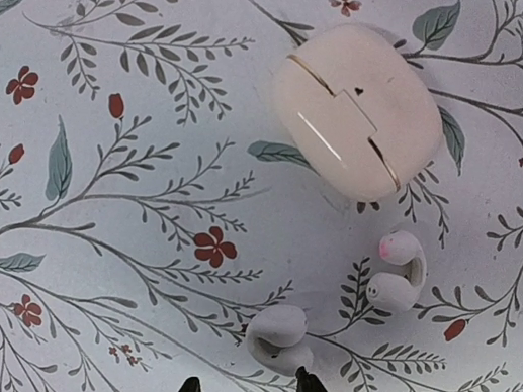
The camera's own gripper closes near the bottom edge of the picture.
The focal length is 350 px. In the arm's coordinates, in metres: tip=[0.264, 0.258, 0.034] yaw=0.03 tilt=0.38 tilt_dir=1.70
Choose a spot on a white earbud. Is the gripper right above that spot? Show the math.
White earbud: pixel (391, 292)
Where the gripper would land: (253, 353)
Gap right in the picture ≈ 0.046 m
Gap up in the picture ≈ 0.025 m
Picture right, in the arm's axes = (cos(yaw), sin(yaw)) = (cos(0.03), sin(0.03)) = (1.000, 0.030)
Picture up, in the arm's axes = (-sin(yaw), cos(yaw)) = (-0.030, 1.000)
Move = gap right · picture right + gap up · picture up = 0.046 · (1.000, 0.030) + 0.025 · (-0.030, 1.000) = (0.045, 0.026) m
New position = tip + move = (0.264, 0.258) + (0.045, 0.026) = (0.309, 0.284) m
Length of the move = √(0.045² + 0.026²) = 0.052 m
Lined up (within 0.02 m)? 0.052 ≥ 0.02, so no
